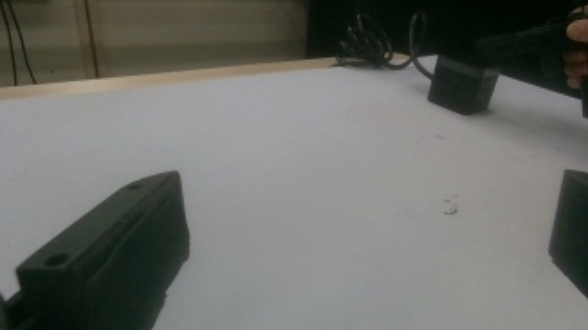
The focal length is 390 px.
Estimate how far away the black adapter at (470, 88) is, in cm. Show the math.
Real size ≈ 7.1 cm
Endpoints: (432, 79), (491, 94)
Size in the image = √((491 − 432)² + (94 − 79)²) = 61 px
Distance from the camera = focal length × real size ÷ size in the image = 390 × 7.1 ÷ 61 = 45.4 cm
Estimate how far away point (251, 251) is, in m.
0.211
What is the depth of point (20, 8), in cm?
112.8
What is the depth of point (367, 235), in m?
0.237
